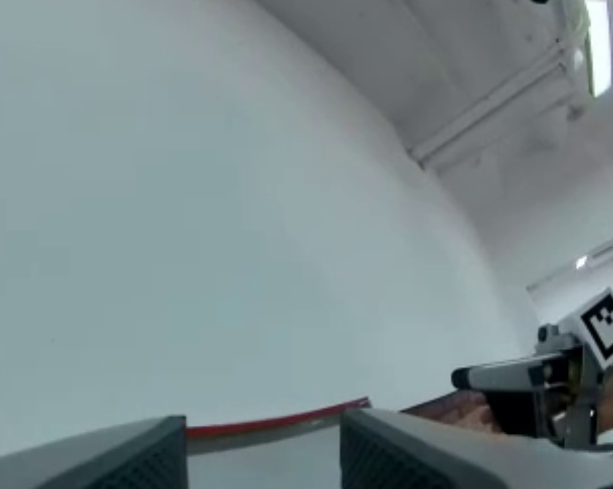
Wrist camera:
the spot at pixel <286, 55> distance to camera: 43.0 inches.
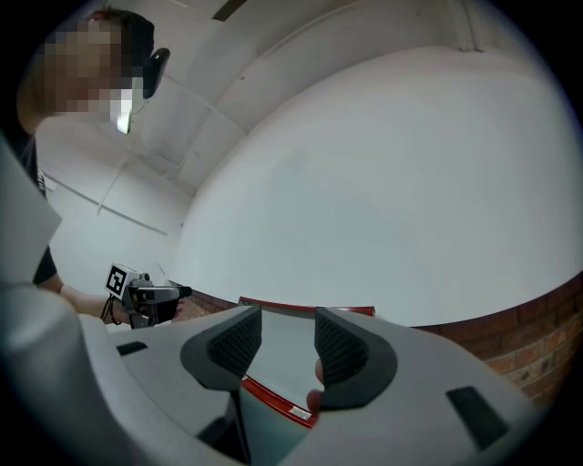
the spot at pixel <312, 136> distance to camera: 20.1 inches.
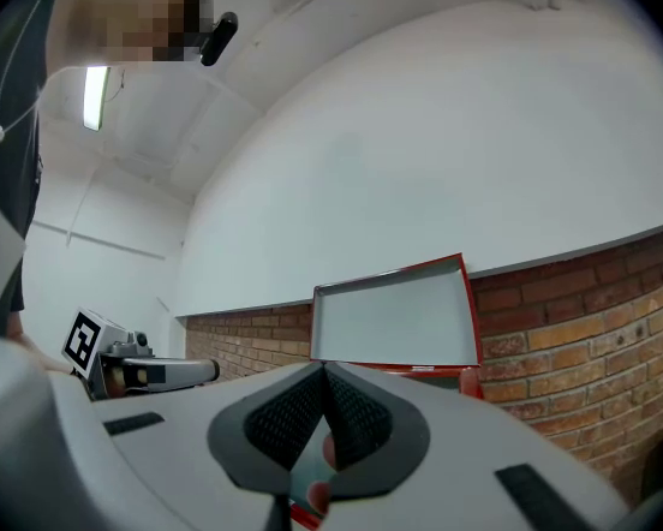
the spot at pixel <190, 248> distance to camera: 65.4 inches.
